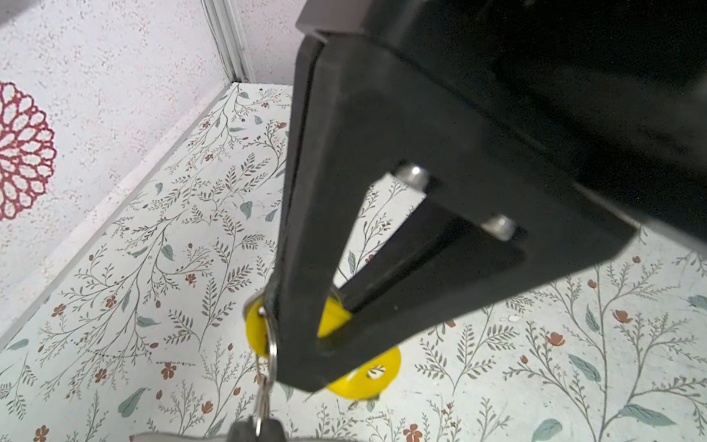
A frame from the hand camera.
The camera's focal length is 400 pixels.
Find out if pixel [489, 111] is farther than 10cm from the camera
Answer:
No
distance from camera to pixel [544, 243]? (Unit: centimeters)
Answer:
Looks like 8.5cm.
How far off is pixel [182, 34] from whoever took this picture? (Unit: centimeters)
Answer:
Pixel [182, 34] sits about 65.0cm away.
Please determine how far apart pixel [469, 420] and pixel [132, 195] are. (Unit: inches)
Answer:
Approximately 20.3in.
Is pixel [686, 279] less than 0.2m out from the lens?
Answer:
No
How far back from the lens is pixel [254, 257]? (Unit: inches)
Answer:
18.3in.
